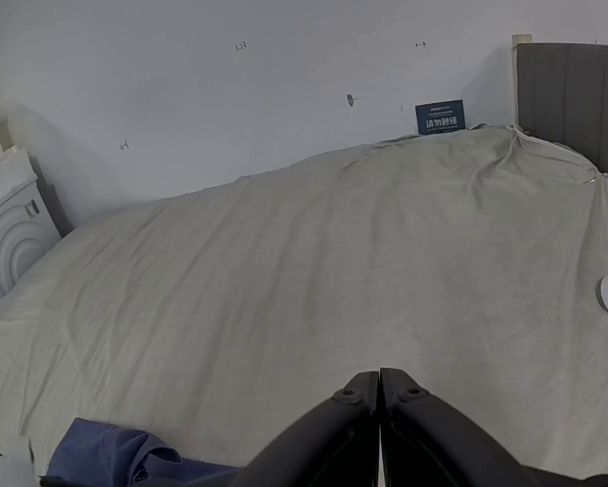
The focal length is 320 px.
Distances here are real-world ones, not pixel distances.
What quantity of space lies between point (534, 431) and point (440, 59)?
3.630ft

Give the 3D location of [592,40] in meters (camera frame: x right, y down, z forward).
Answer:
(1.056, -0.812, 0.701)

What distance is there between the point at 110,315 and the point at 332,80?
0.96 m

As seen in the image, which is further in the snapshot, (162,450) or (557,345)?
(162,450)

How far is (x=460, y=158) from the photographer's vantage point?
736 millimetres

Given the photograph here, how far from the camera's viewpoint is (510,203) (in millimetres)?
505

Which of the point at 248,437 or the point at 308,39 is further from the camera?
the point at 308,39

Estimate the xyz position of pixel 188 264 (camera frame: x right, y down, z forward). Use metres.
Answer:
(-0.259, 0.045, 0.693)

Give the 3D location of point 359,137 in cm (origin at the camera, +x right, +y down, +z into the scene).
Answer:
(19.1, -38.4, 110.8)

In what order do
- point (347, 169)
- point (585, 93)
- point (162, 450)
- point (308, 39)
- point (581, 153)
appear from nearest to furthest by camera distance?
point (162, 450) < point (585, 93) < point (581, 153) < point (347, 169) < point (308, 39)

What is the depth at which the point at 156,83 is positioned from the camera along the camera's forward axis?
3.620 ft

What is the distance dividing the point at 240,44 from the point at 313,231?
31.48 inches

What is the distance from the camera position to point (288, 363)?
396mm

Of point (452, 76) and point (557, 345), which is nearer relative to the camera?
point (557, 345)

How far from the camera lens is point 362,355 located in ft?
1.21

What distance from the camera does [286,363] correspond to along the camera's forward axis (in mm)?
396

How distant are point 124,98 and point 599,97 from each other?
158.3 cm

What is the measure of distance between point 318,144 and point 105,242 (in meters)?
0.85

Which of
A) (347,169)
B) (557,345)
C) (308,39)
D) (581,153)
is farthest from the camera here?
(308,39)

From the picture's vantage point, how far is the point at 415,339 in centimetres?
35.9

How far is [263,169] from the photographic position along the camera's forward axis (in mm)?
1227

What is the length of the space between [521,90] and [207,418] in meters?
1.15

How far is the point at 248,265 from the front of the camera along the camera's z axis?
0.61 metres
